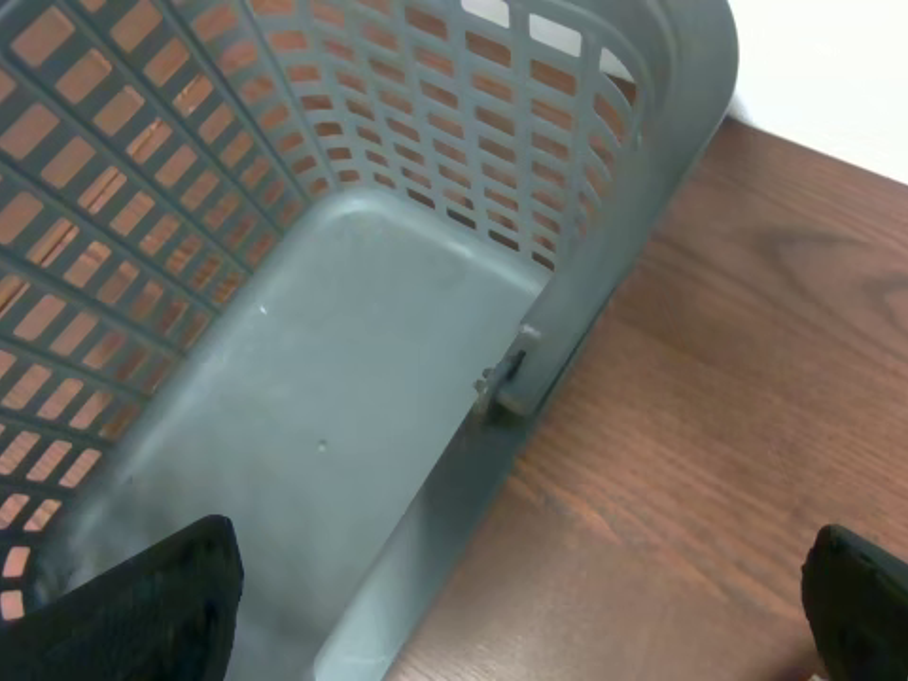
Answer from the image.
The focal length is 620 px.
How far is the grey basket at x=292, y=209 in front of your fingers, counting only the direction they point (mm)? 374 mm.
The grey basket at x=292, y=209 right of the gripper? No.
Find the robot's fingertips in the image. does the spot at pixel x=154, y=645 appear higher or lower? Lower.
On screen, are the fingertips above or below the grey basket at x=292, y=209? Below.
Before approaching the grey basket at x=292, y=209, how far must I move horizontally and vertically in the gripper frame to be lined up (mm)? 175 mm left / 38 mm down.
